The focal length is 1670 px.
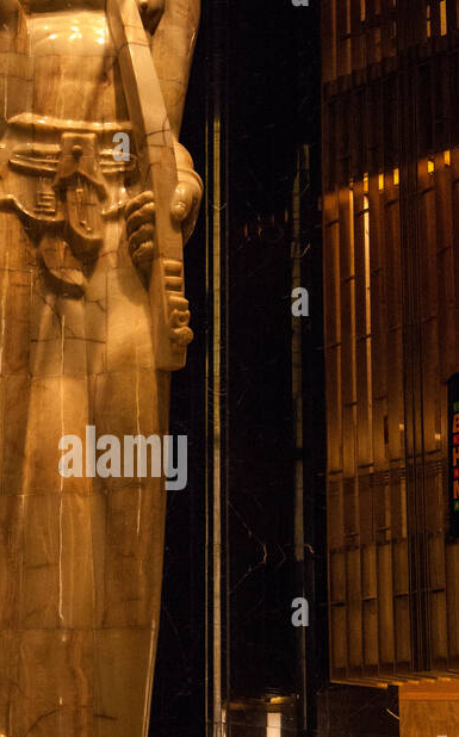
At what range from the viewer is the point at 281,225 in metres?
16.4

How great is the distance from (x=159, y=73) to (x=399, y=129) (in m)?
3.52

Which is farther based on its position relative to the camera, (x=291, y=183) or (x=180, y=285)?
(x=291, y=183)

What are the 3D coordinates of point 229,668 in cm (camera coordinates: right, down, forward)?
(1, 267, 1477)

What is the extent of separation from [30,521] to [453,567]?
4355 mm

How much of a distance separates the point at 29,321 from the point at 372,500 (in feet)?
13.9

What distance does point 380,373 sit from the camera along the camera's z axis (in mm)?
16165

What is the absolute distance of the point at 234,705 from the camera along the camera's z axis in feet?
48.3

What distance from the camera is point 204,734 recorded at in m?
14.6

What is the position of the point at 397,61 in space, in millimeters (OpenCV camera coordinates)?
(1613, -2951, 16626)

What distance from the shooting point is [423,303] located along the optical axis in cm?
1615

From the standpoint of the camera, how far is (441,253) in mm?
16150

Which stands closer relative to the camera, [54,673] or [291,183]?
[54,673]

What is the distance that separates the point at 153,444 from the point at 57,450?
2.43 feet

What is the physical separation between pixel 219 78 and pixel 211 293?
6.90ft

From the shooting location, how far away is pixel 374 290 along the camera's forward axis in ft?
53.9

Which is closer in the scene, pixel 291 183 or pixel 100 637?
pixel 100 637

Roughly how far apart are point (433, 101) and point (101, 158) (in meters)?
4.28

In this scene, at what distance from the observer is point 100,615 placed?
12644 millimetres

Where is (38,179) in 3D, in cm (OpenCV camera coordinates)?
(-152, -150, 1338)

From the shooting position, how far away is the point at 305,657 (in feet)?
50.2
